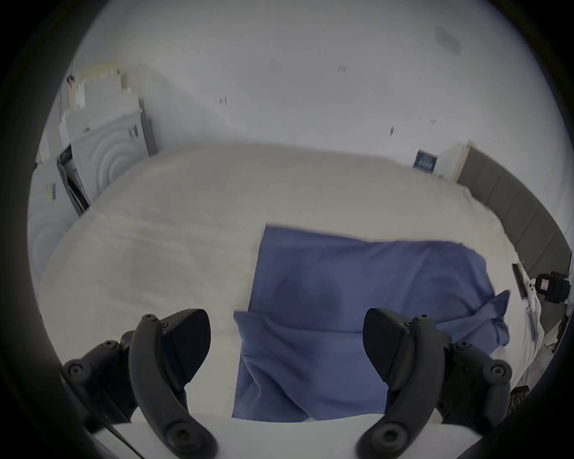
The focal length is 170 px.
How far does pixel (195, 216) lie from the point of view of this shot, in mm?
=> From the lens, pixel (195, 216) is about 370 mm away.
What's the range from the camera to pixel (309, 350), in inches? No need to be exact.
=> The range from the camera to pixel (309, 350) is 7 in.
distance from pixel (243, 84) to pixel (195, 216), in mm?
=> The 3D distance between pixel (243, 84) and pixel (195, 216) comes to 828 mm.
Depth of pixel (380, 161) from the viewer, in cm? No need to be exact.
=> The camera is separated from pixel (380, 161) by 78 cm.
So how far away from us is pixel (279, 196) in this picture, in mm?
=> Pixel (279, 196) has a depth from the camera of 443 mm.
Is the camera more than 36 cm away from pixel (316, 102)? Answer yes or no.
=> Yes.
